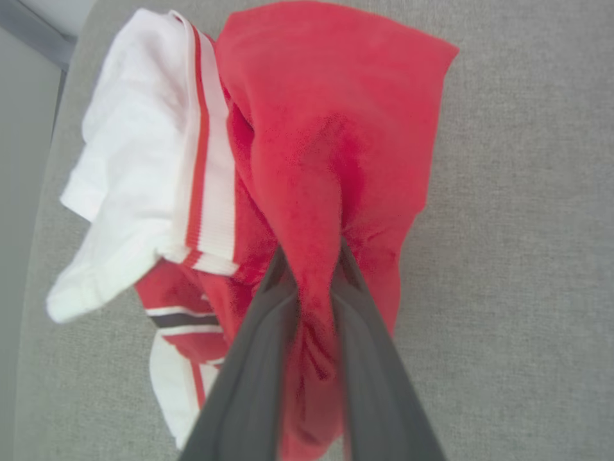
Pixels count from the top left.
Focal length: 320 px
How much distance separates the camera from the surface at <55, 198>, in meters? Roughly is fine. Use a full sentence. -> From the lens, the surface at <55, 198> is about 0.22 m away.
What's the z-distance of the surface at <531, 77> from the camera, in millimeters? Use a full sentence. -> The z-distance from the camera to the surface at <531, 77> is 160 mm.
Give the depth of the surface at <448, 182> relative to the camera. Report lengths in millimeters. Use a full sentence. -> The distance between the lens and the surface at <448, 182> is 160 mm.
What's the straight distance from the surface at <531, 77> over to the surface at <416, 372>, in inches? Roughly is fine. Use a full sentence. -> From the surface at <531, 77> to the surface at <416, 372> it is 7 in.
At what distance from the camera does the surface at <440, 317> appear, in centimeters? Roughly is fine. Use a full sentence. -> The camera sees the surface at <440, 317> at a depth of 15 cm.
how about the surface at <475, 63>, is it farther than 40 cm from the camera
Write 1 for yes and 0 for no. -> 0
